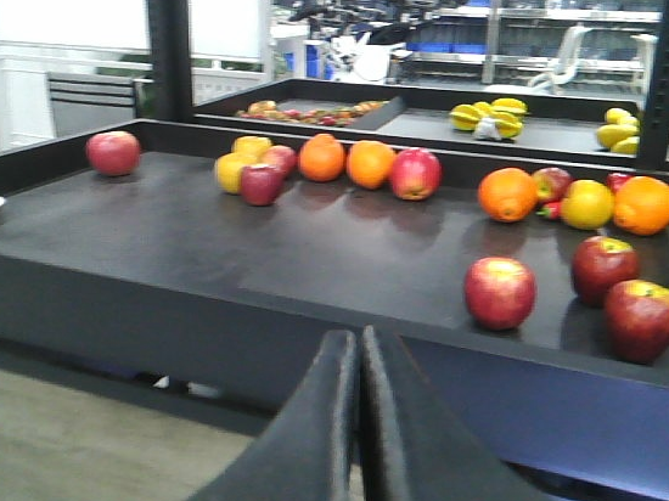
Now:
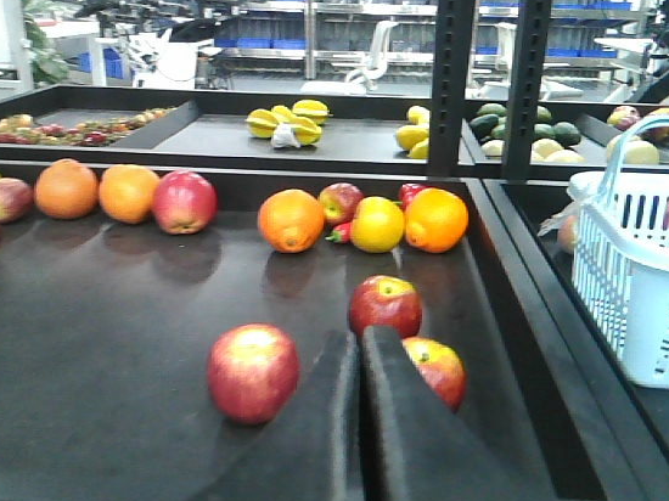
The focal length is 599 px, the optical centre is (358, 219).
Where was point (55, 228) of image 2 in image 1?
[313, 186]
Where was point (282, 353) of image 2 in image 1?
[526, 278]
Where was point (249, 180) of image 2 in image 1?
[466, 161]
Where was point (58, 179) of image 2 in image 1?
[319, 148]
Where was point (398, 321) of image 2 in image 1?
[619, 272]
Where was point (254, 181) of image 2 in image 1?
[470, 162]
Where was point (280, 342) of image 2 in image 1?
[524, 271]
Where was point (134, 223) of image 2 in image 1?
[372, 188]
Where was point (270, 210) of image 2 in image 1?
[492, 184]
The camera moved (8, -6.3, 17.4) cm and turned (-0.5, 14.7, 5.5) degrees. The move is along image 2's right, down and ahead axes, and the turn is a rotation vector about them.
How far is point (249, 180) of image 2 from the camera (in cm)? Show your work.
In image 1: (466, 161)
Lens distortion: small
Without the rotation = (466, 161) rotated by (0.5, -14.7, -5.5) degrees = (305, 154)
Shift in x = 305 - 249 = 56 px
Pixels from centre = 305 - 358 = -53 px
Depth = (focal length · move right - pixels from centre · move ahead) / shift = (599 · 8 - (-53) · 17.4) / 56 = (4792 - (-922.2)) / 56 = 5714.2 / 56 = 102.0 cm
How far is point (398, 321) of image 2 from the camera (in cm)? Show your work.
In image 1: (619, 272)
Lens distortion: small
Without the rotation = (619, 272) rotated by (0.5, -14.7, -5.5) degrees = (455, 247)
Shift in y = 247 - 321 = -74 px
Pixels from centre = 247 - 219 = 28 px
Depth = (focal length · move down - pixels from centre · move ahead) / shift = (599 · (-6.3) - 28 · 17.4) / (-74) = (-3773.7 - 487.2) / (-74) = -4260.9 / (-74) = 57.6 cm
